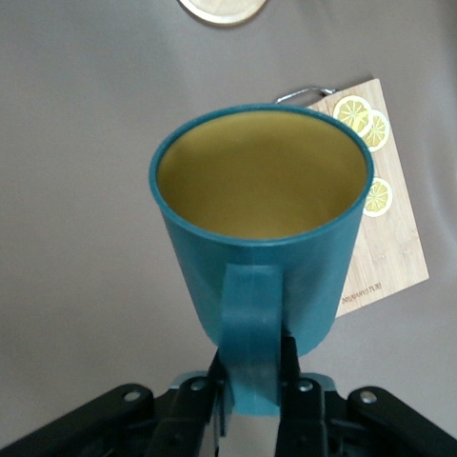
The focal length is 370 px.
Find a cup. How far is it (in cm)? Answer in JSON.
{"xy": [261, 186], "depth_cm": 18.4}
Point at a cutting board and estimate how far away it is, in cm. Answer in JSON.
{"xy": [387, 262], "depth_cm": 59.3}
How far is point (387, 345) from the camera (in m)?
0.642
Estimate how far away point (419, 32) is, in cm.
53.4
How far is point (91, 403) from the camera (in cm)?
10.8
